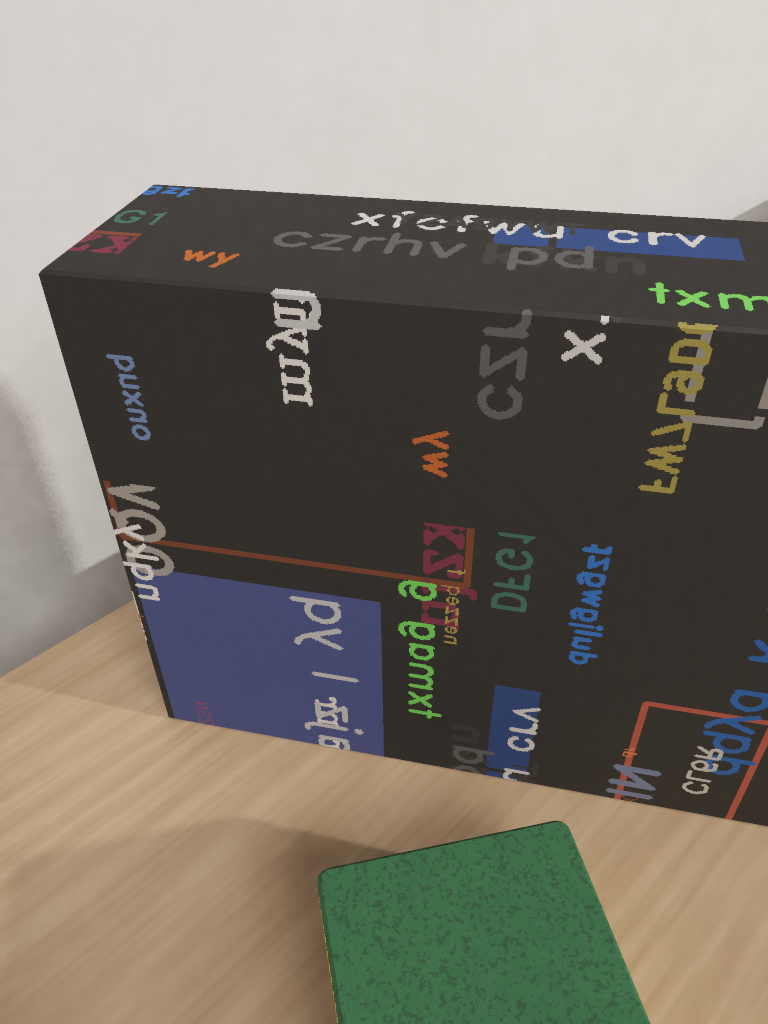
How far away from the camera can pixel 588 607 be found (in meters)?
0.211

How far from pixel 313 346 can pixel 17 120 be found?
6.81 inches

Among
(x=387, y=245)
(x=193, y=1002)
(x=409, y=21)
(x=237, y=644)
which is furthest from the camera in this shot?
(x=409, y=21)

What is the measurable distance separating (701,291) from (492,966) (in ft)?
0.511

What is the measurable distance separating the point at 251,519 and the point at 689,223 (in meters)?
0.132

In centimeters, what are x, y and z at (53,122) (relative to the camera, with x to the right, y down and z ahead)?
(-11.4, -13.5, 28.4)

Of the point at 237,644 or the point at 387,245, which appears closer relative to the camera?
the point at 387,245

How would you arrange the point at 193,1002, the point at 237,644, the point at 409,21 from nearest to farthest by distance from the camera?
1. the point at 193,1002
2. the point at 237,644
3. the point at 409,21

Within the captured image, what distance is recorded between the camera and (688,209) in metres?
0.650

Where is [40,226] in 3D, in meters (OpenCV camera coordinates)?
(-0.124, -0.103, 0.297)

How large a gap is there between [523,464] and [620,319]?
0.040 m

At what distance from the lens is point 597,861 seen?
0.245m

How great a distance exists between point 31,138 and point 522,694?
246 mm

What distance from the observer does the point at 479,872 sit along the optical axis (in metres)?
0.204

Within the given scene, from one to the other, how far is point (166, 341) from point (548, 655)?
12.8cm

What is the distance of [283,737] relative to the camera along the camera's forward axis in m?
0.278

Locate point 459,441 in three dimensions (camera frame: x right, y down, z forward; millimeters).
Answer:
(17, -16, 187)

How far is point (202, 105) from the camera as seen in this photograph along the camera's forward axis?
0.320m

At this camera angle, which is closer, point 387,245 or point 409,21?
point 387,245

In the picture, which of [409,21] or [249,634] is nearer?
[249,634]

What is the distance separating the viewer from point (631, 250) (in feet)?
0.613

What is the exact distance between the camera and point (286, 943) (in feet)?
0.747

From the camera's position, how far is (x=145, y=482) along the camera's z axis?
8.53 inches
